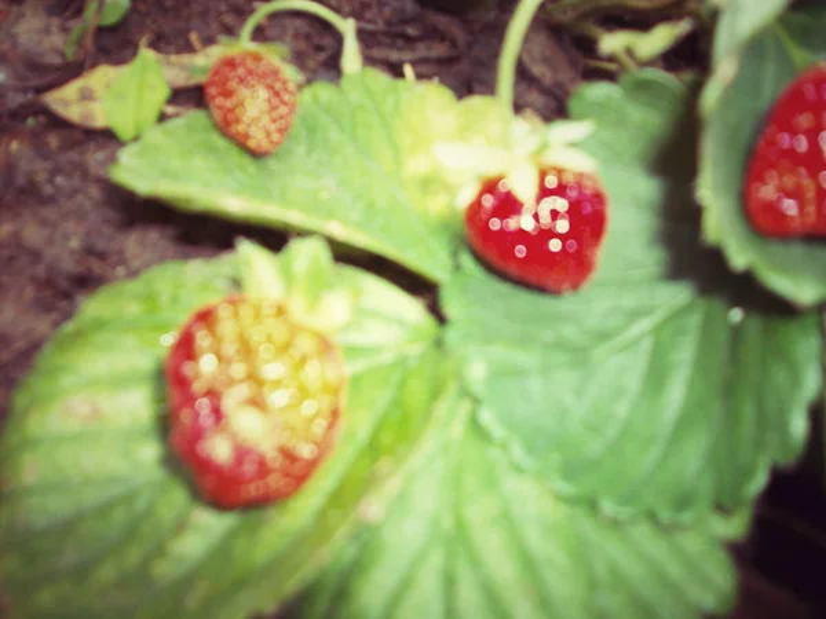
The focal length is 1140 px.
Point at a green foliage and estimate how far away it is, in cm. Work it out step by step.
Position in the image: (136, 96)
Edges: (120, 139), (153, 54)
Size in the image = sqrt((153 - 120)**2 + (139 - 54)**2) = 91 px
Real size ~ 1.7 cm
Depth = focal length * real size / size in the image = 1140 * 1.7 / 91 = 21.3 cm
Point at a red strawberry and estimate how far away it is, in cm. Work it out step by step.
Position in the image: (251, 402)
Edges: (251, 300), (253, 504)
Size in the image = sqrt((253 - 251)**2 + (504 - 300)**2) = 204 px
Real size ~ 2.7 cm
Depth = focal length * real size / size in the image = 1140 * 2.7 / 204 = 15.1 cm
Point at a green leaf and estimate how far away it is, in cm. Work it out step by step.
Position in the image: (640, 339)
Edges: (603, 83), (665, 516)
Size in the image = sqrt((665 - 603)**2 + (516 - 83)**2) = 437 px
Real size ~ 6.7 cm
Depth = focal length * real size / size in the image = 1140 * 6.7 / 437 = 17.5 cm
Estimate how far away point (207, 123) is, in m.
0.189
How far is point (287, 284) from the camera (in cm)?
16.4
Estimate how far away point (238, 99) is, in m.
0.184
